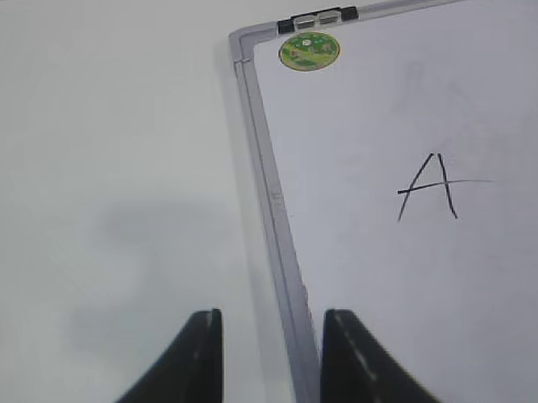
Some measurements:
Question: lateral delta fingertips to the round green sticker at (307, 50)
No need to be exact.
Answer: Right by 37 millimeters

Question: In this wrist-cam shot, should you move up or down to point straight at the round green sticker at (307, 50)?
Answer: Up

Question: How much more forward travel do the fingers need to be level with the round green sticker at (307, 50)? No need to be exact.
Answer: About 412 millimeters

